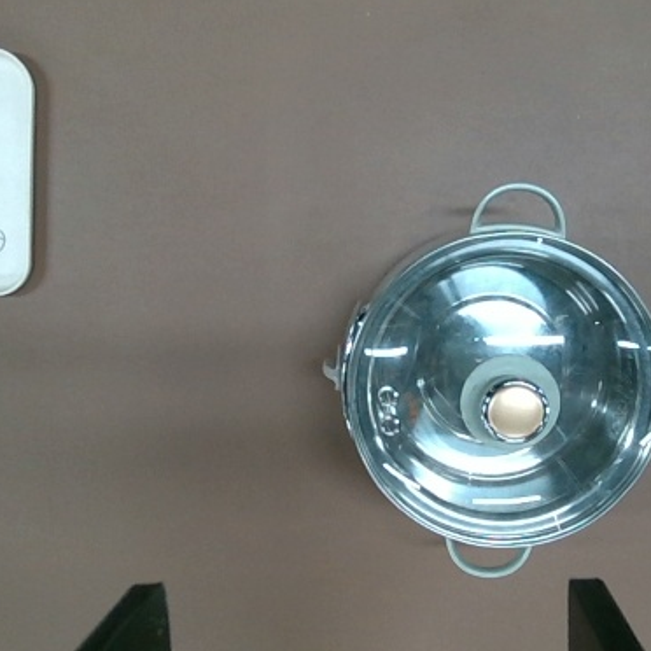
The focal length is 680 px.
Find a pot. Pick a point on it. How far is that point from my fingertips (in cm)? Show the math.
Where the fingertips would meet: at (369, 592), depth ≈ 16.4 cm
Pot: at (497, 373), depth ≈ 47.6 cm
Forward = object depth - fingertip depth = 47.6 - 16.4 = 31.2 cm
Right of the fingertips ≈ 7.0 cm
Down from the fingertips ≈ -4.0 cm
Total distance = sqrt(forward^2 + right^2 + down^2) = sqrt(31.2^2 + 7.0^2 + (-4.0)^2) = 32.2 cm
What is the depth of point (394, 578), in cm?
65.5
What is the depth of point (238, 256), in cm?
61.6
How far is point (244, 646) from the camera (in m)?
0.667
